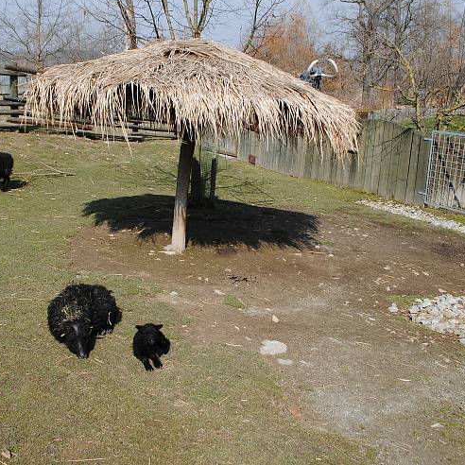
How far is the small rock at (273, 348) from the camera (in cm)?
453.9
